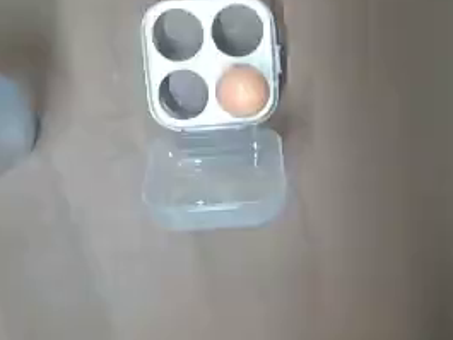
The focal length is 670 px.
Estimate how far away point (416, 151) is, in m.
0.570
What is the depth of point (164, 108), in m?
0.531
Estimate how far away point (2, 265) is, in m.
0.598
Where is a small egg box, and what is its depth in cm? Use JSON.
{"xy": [195, 38], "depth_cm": 52.7}
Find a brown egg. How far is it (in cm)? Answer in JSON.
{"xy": [240, 89], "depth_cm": 50.6}
